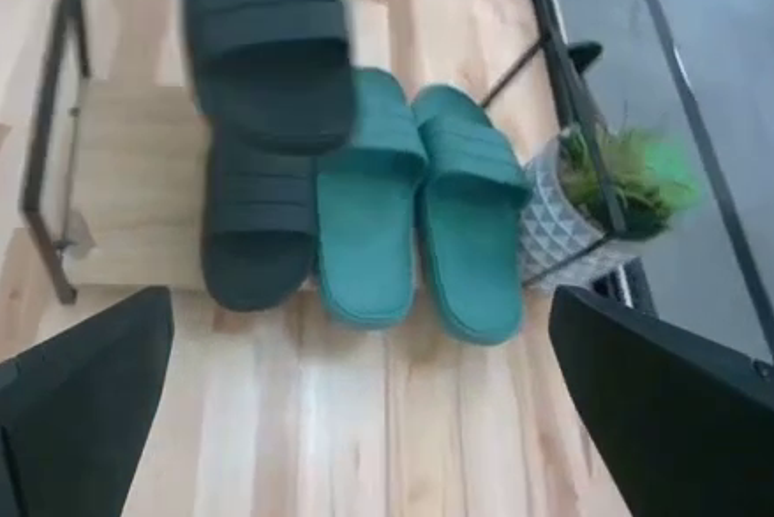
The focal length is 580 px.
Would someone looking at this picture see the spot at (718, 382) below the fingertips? Yes.
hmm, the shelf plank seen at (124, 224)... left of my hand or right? Left.
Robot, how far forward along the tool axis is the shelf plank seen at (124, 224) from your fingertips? Approximately 338 millimetres.
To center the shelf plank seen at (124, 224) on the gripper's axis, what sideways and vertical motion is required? Left: 162 millimetres, down: 120 millimetres.
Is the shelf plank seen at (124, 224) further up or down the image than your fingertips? Up.
